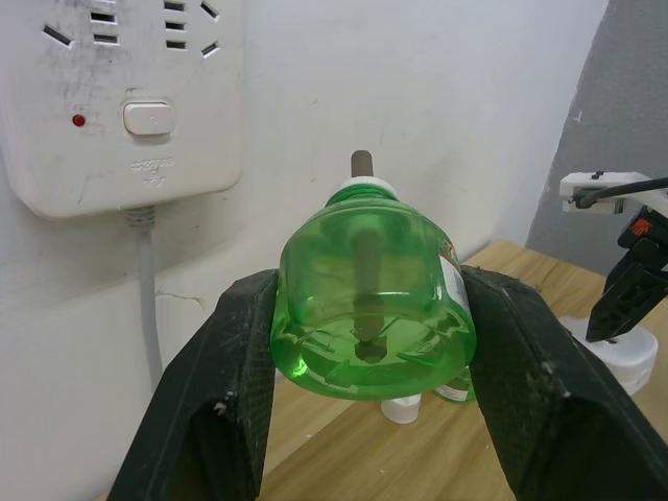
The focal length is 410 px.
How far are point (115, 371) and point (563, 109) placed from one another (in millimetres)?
697

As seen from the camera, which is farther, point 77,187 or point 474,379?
point 77,187

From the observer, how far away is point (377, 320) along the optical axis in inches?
3.07

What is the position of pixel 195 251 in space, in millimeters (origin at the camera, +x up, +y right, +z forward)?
(-1, -76, 226)

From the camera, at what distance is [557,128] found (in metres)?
0.660

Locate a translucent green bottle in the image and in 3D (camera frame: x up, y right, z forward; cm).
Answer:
(372, 304), at (-1.0, 0.7, 7.6)

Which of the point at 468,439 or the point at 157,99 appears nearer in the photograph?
the point at 157,99

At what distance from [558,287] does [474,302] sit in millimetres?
491

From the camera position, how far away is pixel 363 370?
0.087 m

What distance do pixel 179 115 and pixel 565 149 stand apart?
2.339ft

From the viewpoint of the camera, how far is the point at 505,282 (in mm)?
80

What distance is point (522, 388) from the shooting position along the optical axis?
0.215ft

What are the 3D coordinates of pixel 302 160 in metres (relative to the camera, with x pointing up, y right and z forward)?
(0.056, -0.021, 0.264)

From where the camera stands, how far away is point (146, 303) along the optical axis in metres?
0.213

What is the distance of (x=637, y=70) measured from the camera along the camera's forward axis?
2.007 ft

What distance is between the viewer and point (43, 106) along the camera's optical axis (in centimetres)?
12.6

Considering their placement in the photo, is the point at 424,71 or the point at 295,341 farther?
the point at 424,71

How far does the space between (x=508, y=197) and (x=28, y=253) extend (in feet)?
1.887
